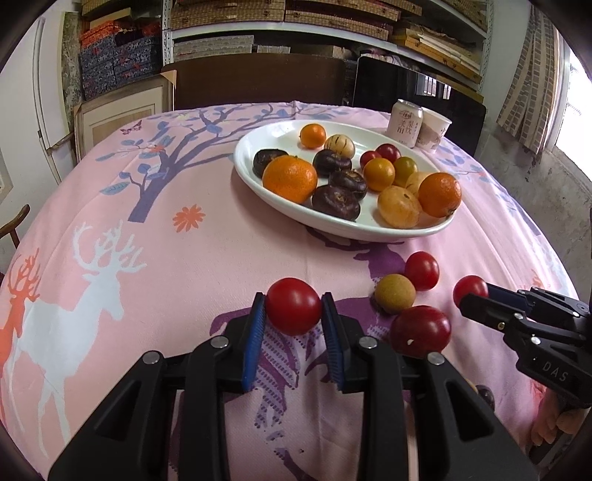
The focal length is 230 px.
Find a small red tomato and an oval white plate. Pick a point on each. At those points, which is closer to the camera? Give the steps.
Small red tomato: pixel (293, 306), depth ≈ 10.8 cm
Oval white plate: pixel (344, 231), depth ≈ 16.0 cm
Depths: 10.8 < 16.0
Closer: small red tomato
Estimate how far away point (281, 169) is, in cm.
17.8
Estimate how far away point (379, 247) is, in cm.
18.9
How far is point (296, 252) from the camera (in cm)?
17.8
